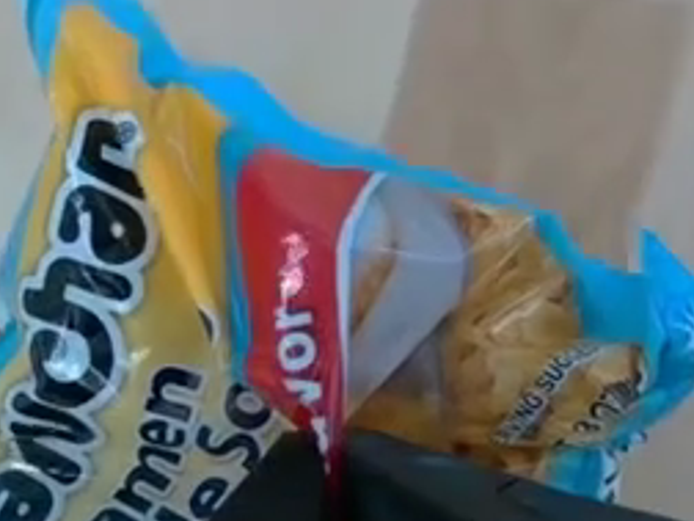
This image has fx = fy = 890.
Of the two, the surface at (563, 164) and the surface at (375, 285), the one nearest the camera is the surface at (375, 285).
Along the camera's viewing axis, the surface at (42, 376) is 4.5 inches out.
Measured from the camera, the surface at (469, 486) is 3.1 inches away.
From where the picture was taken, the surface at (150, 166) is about 4.4 inches away.
